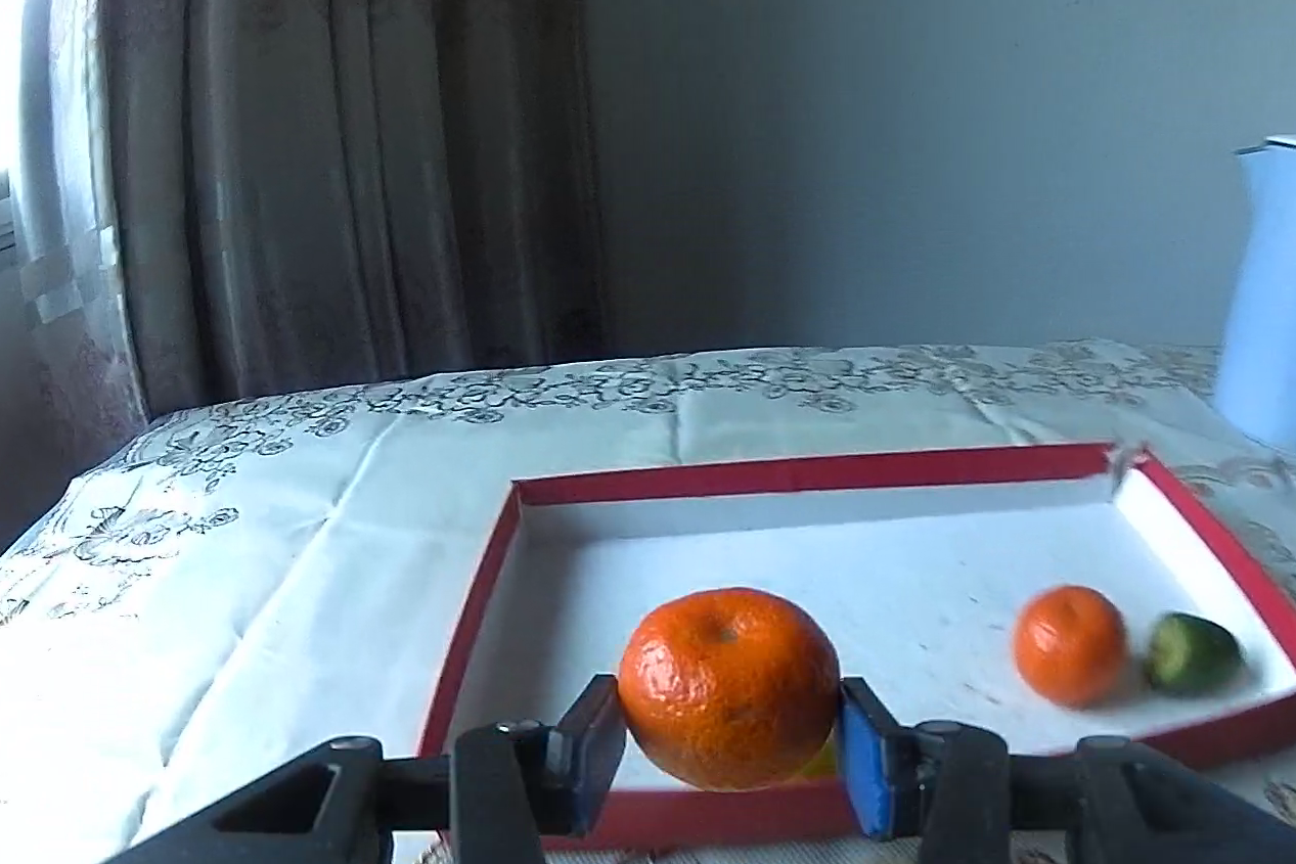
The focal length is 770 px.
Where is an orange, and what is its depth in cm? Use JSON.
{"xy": [728, 678], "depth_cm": 13.0}
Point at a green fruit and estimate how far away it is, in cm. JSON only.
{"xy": [1194, 654], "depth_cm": 24.0}
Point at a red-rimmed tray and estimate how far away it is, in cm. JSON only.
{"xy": [915, 557], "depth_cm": 34.3}
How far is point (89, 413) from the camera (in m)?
0.55
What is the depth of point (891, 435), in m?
0.47
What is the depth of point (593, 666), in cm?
28.7
